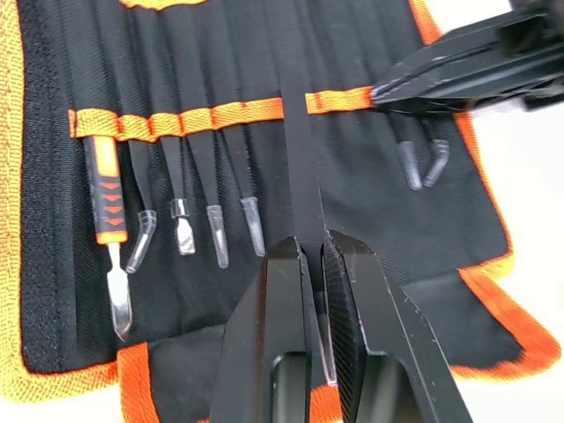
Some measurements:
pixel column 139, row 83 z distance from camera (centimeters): 15.4
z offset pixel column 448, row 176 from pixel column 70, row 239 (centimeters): 3.6
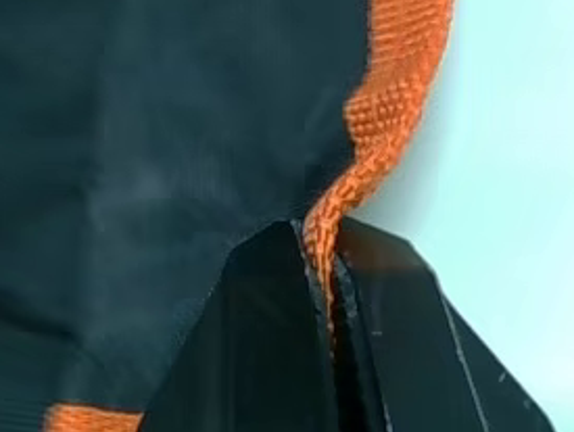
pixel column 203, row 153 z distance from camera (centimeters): 11.6
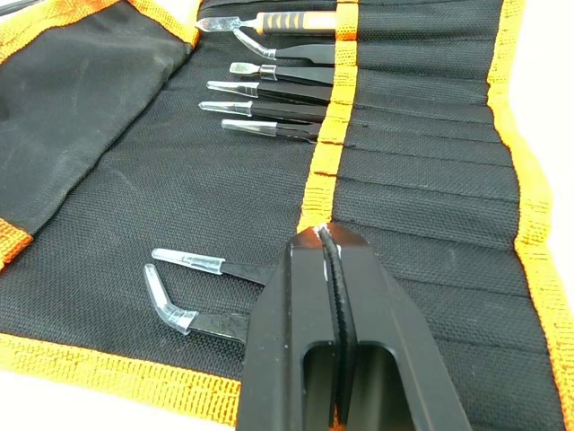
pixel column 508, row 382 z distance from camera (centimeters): 8.3
